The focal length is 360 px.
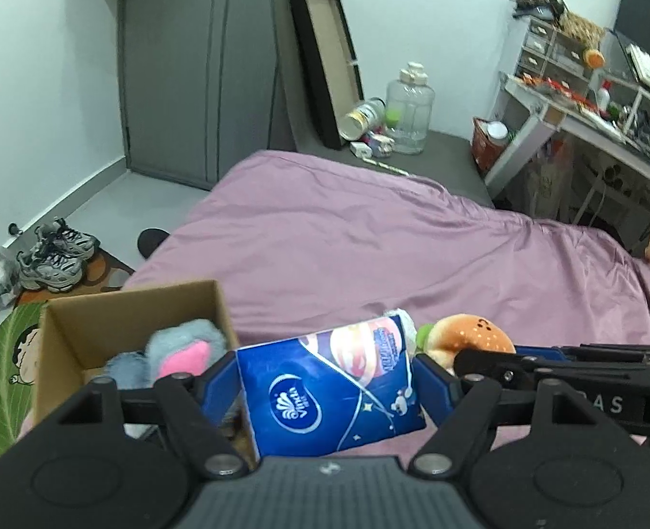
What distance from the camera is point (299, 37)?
66.5cm

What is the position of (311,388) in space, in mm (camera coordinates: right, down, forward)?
(-5, 48, 134)

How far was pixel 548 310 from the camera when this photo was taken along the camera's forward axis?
43.1 cm

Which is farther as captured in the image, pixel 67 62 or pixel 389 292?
pixel 67 62

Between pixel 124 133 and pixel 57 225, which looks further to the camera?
pixel 124 133

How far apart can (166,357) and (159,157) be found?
1.428 m

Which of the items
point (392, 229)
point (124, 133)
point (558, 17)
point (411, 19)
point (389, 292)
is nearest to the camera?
point (389, 292)

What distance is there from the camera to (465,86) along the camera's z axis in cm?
94.1

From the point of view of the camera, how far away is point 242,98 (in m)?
1.153

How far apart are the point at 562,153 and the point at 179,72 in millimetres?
1323

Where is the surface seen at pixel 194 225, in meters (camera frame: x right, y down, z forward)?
(-0.178, -0.053, 0.466)

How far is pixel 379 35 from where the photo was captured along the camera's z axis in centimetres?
92.2

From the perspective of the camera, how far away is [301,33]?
0.659m

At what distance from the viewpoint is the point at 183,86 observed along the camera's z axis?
1174 millimetres

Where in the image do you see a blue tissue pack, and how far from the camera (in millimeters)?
(333,387), 135 millimeters

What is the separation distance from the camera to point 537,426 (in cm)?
6.5

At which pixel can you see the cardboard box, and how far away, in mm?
[93,324], 256 mm

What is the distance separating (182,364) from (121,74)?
1.493m

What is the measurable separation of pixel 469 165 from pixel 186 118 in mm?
1054
